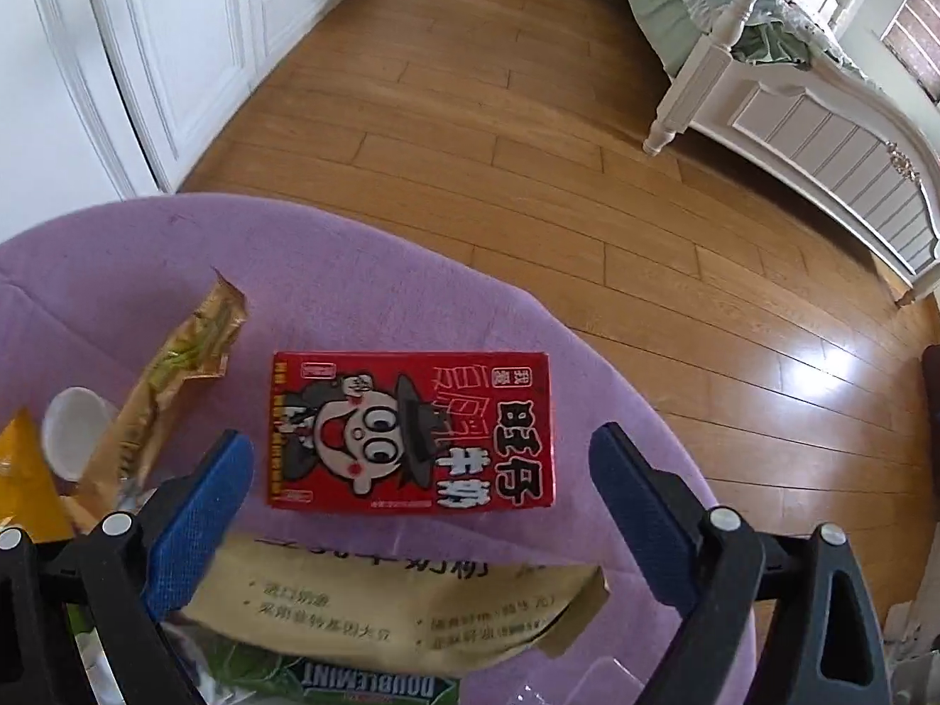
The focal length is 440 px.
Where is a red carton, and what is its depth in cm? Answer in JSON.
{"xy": [449, 433], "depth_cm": 12.3}
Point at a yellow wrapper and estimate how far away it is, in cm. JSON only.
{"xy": [196, 353], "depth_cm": 14.2}
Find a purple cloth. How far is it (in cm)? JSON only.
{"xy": [77, 298], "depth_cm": 14.9}
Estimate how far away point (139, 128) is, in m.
0.612
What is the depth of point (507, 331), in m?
0.169
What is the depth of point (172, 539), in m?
0.064
